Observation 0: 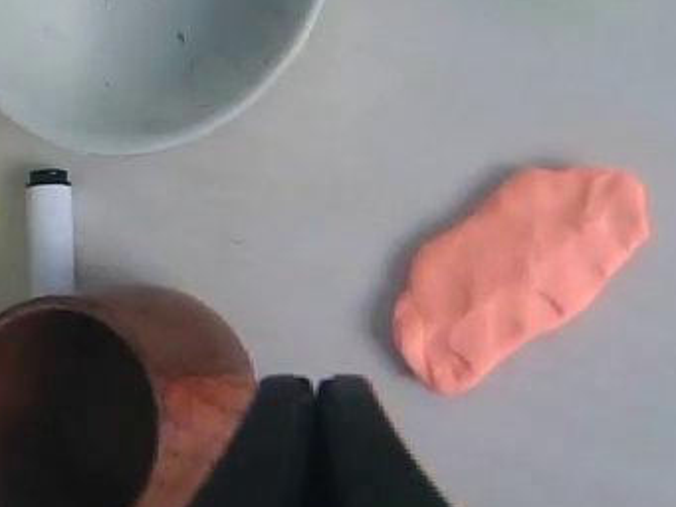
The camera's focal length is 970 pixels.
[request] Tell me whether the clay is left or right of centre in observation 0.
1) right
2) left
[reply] 1
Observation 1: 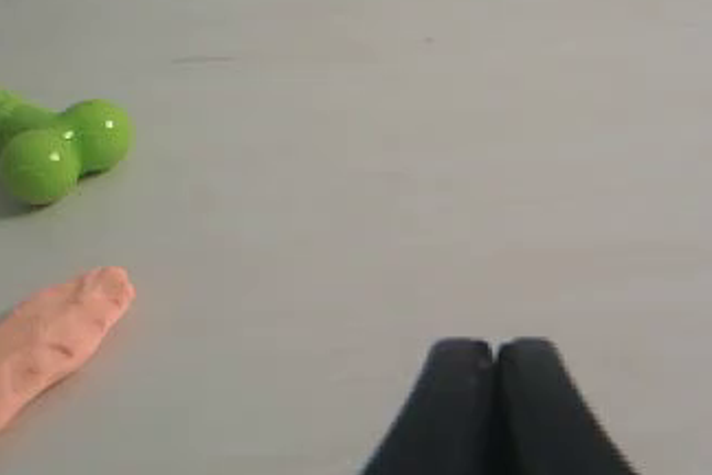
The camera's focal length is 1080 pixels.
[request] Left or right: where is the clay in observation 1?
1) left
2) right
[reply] 1
